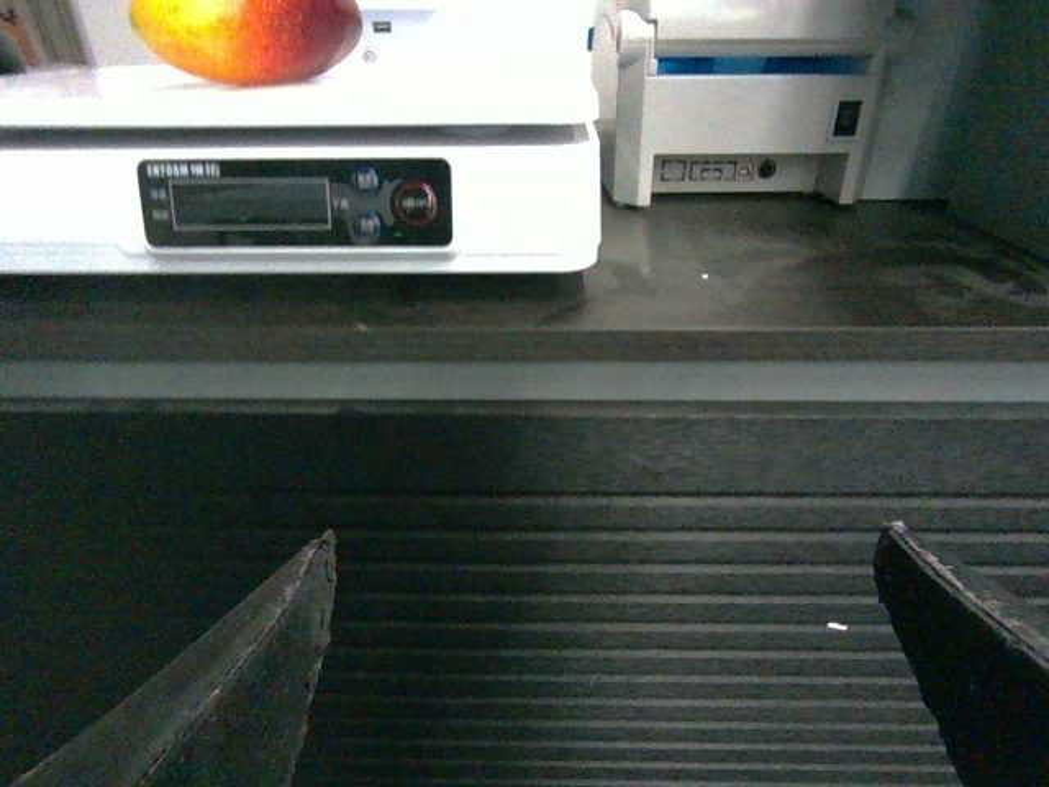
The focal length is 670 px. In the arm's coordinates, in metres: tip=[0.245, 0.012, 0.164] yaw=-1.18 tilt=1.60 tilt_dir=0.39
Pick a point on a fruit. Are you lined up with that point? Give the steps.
Fruit: at (238, 41)
Spot straight below the gripper: (583, 761)
Offset right in the picture ≈ -0.151 m
Offset up in the picture ≈ 0.269 m
Picture right, in the arm's axes = (cos(yaw), sin(yaw)) = (cos(-1.18), sin(-1.18)) = (0.381, -0.925)
Picture up, in the arm's axes = (-sin(yaw), cos(yaw)) = (0.925, 0.381)
Move = offset right × picture right + offset up × picture up = -0.151 × (0.381, -0.925) + 0.269 × (0.925, 0.381) = (0.191, 0.242) m
New position = tip + move = (0.245, 0.012) + (0.191, 0.242) = (0.436, 0.254) m
Length of the move = √(0.191² + 0.242²) = 0.308 m
Lined up (within 0.02 m)? 0.308 ≥ 0.02, so no
